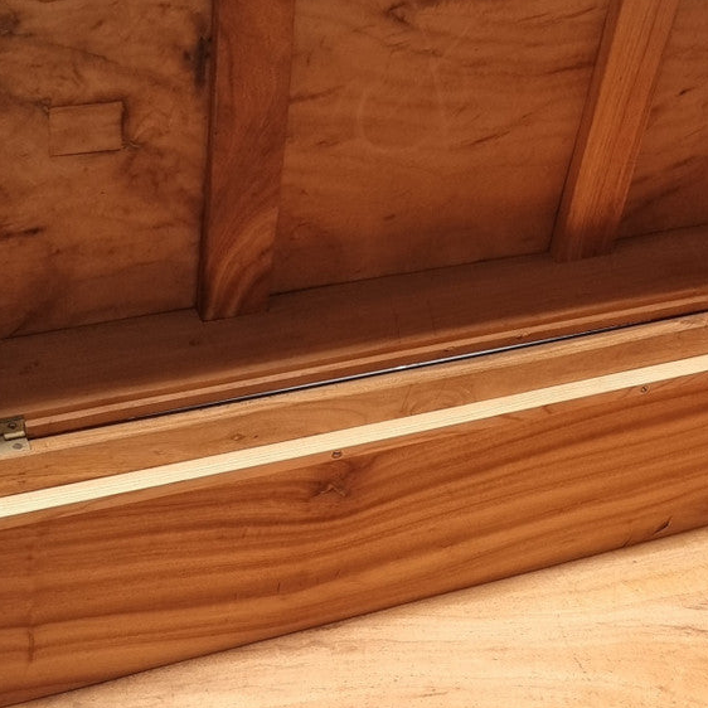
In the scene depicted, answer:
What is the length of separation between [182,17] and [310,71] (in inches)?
5.2

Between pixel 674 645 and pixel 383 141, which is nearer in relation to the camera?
pixel 383 141

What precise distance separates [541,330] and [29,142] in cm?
55

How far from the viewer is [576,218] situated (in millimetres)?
1555

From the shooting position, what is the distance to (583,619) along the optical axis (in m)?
1.70

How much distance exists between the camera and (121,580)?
1.51 meters

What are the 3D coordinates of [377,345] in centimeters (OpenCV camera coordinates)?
(2, -1, 149)

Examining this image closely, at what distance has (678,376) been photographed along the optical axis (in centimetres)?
162

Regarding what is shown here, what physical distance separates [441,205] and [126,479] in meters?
0.40

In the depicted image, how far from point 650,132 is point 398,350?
1.12 feet

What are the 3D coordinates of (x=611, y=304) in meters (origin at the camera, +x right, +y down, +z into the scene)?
(0.27, -0.05, 1.58)

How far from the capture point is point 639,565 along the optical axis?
1772 mm

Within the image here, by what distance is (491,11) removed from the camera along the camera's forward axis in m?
1.36

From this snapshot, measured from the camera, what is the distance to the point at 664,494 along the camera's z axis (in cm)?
176

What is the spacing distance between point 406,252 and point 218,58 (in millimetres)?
334

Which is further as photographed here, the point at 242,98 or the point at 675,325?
the point at 675,325

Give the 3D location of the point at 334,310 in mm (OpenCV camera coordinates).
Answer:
(-18, -42, 1502)

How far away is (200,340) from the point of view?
4.76 feet

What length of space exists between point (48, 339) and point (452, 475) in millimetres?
443

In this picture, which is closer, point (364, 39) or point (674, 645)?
point (364, 39)

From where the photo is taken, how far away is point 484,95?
4.68 ft
